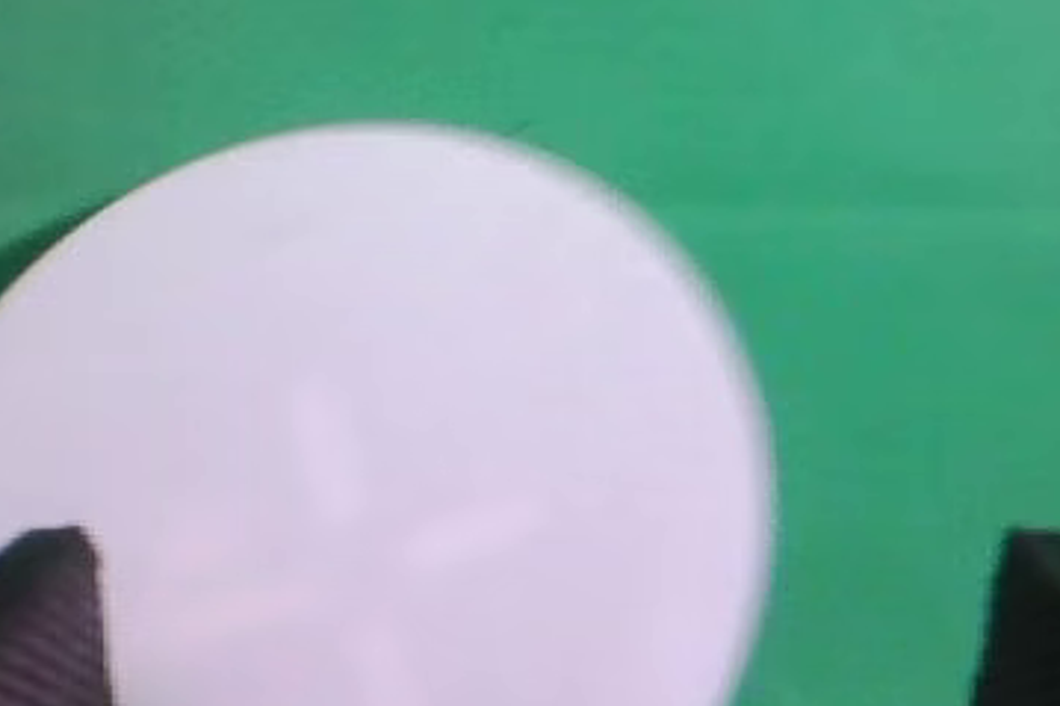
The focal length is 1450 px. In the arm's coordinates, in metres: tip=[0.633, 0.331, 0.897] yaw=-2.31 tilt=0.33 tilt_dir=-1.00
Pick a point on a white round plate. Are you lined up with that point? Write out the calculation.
White round plate: pixel (394, 417)
Where the gripper would land: (496, 452)
Error right in the picture ≈ -0.015 m
Error up in the picture ≈ 0.006 m
Picture right, in the arm's axes = (cos(yaw), sin(yaw)) = (cos(-2.31), sin(-2.31)) = (-0.674, -0.739)
Picture up, in the arm's axes = (-sin(yaw), cos(yaw)) = (0.739, -0.674)
Move = error right × picture right + error up × picture up = -0.015 × (-0.674, -0.739) + 0.006 × (0.739, -0.674) = (0.015, 0.007) m
Goal = tip + move = (0.633, 0.331) + (0.015, 0.007) = (0.648, 0.338) m
Distance to move = √(0.015² + 0.007²) = 0.017 m
Lined up (within 0.02 m)? 0.017 < 0.02, so yes
